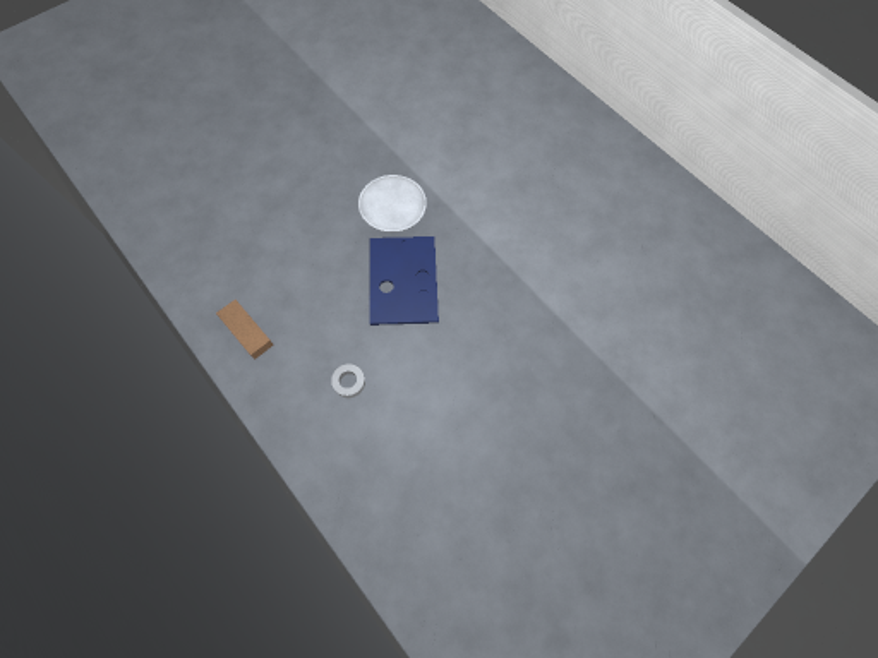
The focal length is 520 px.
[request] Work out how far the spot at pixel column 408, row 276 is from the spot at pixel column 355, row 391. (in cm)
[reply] 25.0
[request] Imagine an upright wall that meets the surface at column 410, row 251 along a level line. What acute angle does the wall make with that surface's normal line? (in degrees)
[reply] 0
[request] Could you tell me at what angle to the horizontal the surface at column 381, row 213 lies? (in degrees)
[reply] 1
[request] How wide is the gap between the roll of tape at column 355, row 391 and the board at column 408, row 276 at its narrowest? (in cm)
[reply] 8.8
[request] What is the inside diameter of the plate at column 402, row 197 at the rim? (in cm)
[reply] 13.1
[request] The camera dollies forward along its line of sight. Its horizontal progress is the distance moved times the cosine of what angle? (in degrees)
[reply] 68
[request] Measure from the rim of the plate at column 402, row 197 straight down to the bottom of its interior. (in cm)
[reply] 1.2
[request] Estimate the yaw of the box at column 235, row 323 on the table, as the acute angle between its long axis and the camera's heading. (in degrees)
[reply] 45
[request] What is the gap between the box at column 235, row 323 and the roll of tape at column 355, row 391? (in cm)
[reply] 13.2
